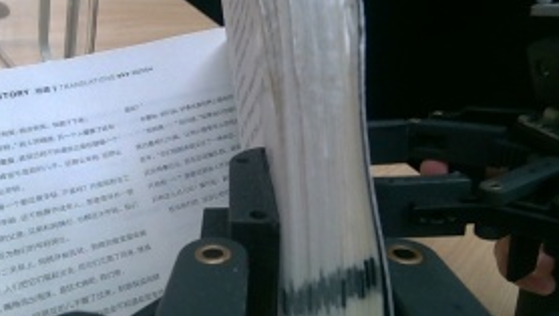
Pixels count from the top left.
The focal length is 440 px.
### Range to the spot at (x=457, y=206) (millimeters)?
166 millimeters

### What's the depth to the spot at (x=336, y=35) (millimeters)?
74 millimeters

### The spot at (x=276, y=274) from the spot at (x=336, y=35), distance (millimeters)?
43 millimeters

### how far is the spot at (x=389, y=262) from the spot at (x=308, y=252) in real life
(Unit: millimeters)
14 millimeters

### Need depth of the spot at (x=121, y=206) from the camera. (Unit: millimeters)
191 millimeters

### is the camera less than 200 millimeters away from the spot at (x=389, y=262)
Yes

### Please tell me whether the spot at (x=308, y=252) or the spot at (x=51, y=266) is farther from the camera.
The spot at (x=51, y=266)

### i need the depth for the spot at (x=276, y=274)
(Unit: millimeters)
79 millimeters

